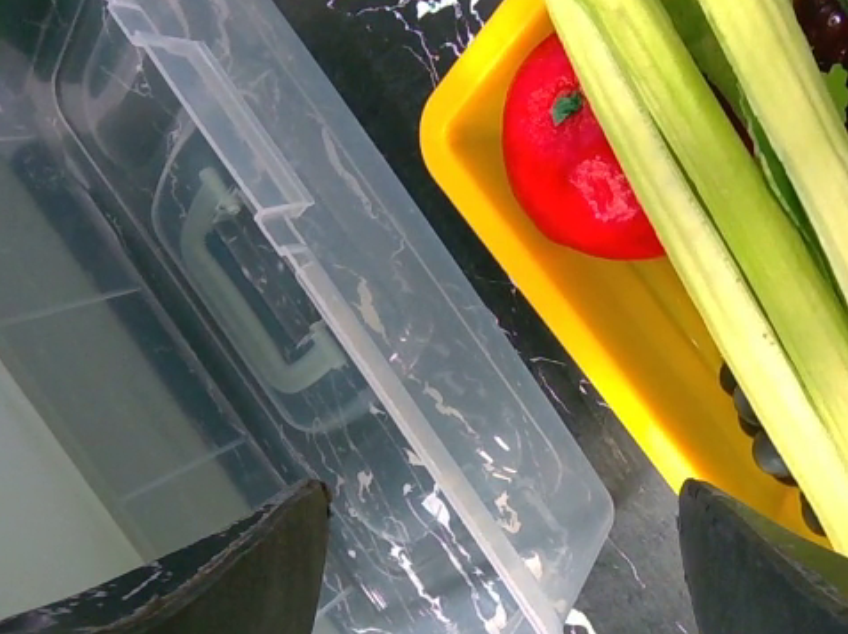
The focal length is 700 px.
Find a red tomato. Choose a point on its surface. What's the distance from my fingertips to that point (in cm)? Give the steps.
Where the fingertips would meet: pixel (505, 501), depth ≈ 14.9 cm
Red tomato: pixel (571, 189), depth ≈ 20.5 cm
Ahead = object depth - fingertip depth = 20.5 - 14.9 = 5.6 cm
Right of the fingertips ≈ 1.9 cm
Down from the fingertips ≈ -8.5 cm
Straight-line distance = sqrt(ahead^2 + right^2 + down^2) = sqrt(5.6^2 + 1.9^2 + (-8.5)^2) = 10.4 cm
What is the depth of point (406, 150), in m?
0.310
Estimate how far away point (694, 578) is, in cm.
13.8
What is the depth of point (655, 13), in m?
0.152
